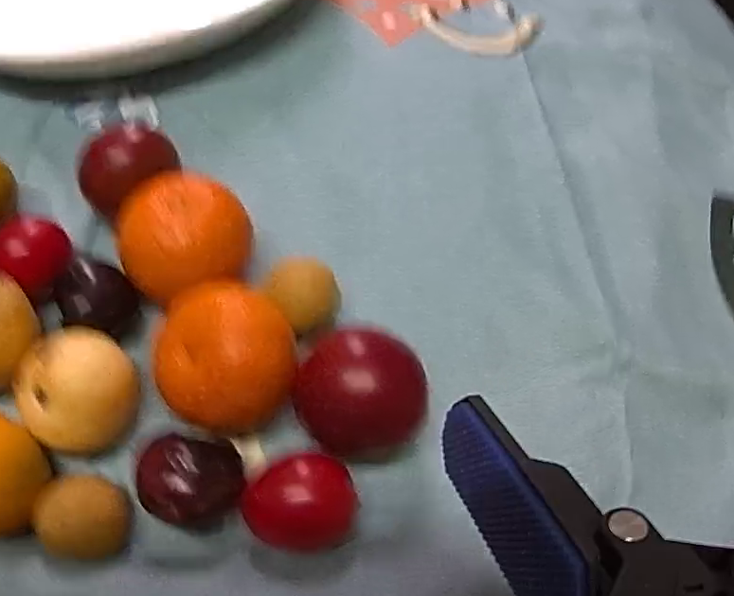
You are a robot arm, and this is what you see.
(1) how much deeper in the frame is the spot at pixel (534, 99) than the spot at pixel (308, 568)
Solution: 0.11 m
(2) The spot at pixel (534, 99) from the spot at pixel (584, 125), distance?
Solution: 0.03 m
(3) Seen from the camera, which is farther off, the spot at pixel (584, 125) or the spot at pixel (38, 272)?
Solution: the spot at pixel (584, 125)
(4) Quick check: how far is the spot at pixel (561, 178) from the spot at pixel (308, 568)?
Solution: 0.19 m
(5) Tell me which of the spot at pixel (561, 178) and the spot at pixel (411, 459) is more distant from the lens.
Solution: the spot at pixel (561, 178)
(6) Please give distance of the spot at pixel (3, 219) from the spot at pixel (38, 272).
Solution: 0.04 m
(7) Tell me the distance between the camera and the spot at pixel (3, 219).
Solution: 0.19 m
